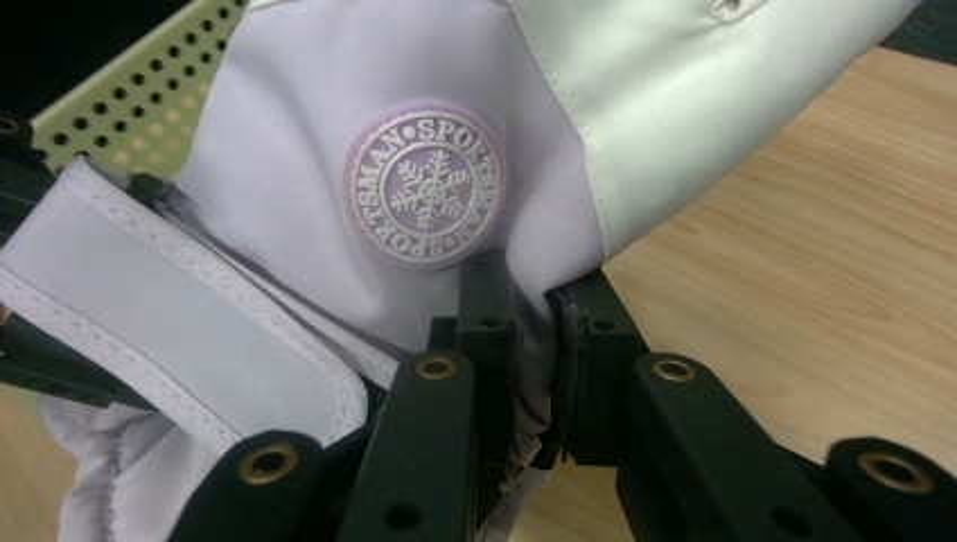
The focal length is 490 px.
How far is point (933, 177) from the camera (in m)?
0.270
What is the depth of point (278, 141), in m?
0.091
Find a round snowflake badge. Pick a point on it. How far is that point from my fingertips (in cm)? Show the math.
Where the fingertips would meet: at (516, 299), depth ≈ 11.2 cm
Round snowflake badge: at (425, 188), depth ≈ 9.1 cm
Ahead = object depth - fingertip depth = 9.1 - 11.2 = -2.1 cm
Right of the fingertips ≈ -1.8 cm
Down from the fingertips ≈ -2.2 cm
Distance = √(ahead² + right² + down²) = √((-2.1)² + (-1.8)² + (-2.2)²) = 3.5 cm
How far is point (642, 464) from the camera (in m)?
0.073
